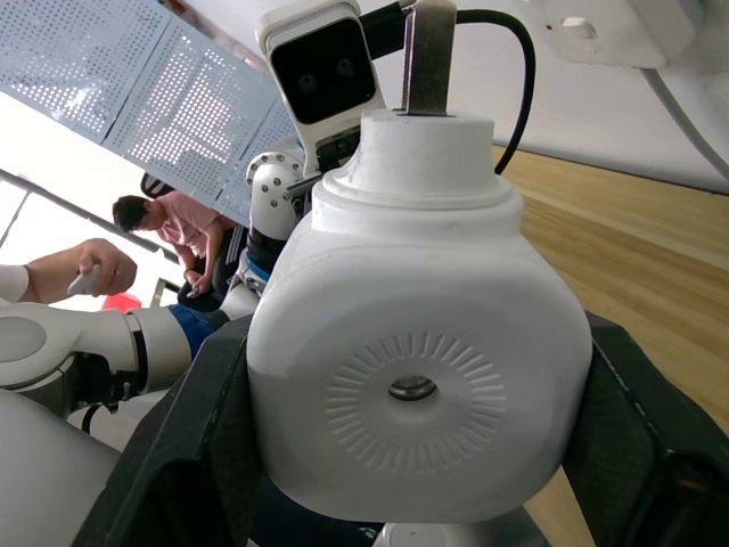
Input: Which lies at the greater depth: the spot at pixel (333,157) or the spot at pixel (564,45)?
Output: spot at pixel (564,45)
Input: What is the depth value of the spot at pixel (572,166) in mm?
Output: 477
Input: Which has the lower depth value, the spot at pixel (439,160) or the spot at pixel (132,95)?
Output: spot at pixel (439,160)
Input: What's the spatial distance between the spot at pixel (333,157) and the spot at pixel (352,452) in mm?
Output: 166
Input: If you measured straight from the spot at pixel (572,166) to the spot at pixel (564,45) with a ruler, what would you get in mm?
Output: 220
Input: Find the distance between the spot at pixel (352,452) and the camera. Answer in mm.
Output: 79
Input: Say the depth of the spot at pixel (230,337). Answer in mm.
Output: 81
